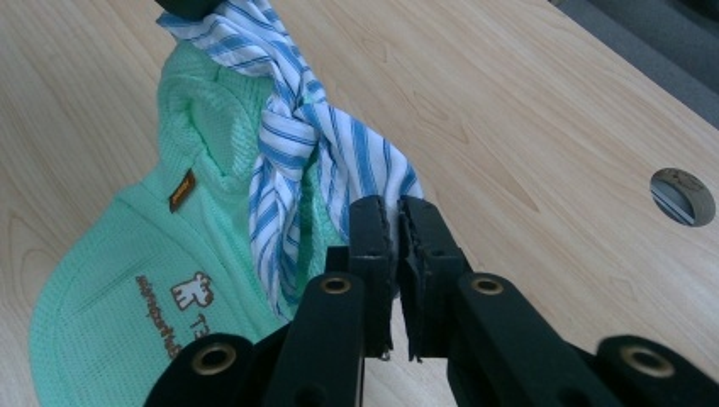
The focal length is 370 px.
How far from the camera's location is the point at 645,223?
262 millimetres

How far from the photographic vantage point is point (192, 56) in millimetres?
128

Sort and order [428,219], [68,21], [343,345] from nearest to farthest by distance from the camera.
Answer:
[343,345], [428,219], [68,21]

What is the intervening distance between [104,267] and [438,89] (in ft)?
0.877

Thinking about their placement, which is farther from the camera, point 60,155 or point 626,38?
point 626,38

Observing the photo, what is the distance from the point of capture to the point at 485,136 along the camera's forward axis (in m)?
0.283

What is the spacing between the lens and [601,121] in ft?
0.976

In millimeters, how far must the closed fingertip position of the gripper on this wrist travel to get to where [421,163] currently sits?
166

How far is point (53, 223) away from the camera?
0.232 m

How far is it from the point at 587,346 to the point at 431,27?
27.6 centimetres

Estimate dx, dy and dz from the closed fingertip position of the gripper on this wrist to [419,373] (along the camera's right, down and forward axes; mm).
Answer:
(27, 90, 99)

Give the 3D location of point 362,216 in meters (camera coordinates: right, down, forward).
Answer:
(0.001, 0.003, 0.086)

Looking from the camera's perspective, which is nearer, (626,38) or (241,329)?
(241,329)

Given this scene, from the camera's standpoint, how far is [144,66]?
0.941 ft

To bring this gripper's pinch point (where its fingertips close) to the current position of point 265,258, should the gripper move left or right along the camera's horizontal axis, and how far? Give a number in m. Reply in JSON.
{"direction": "left", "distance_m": 0.034}

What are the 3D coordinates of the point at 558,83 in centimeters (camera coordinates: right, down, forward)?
(17.1, -10.2, 31.1)

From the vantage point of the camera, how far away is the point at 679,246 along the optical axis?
0.257 m

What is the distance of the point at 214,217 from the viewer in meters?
0.221

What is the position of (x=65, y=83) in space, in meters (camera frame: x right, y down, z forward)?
(-0.220, -0.091, 0.275)

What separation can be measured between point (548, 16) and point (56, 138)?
42.2 cm

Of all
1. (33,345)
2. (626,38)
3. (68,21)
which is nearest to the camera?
(33,345)

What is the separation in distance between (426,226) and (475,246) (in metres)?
0.176

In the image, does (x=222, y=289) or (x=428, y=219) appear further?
(x=222, y=289)

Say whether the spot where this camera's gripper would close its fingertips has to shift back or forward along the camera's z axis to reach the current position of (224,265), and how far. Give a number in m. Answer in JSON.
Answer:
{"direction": "forward", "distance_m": 0.112}

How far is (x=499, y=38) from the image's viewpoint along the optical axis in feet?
1.076

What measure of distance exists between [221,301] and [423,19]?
11.30 inches

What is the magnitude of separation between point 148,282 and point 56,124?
0.144m
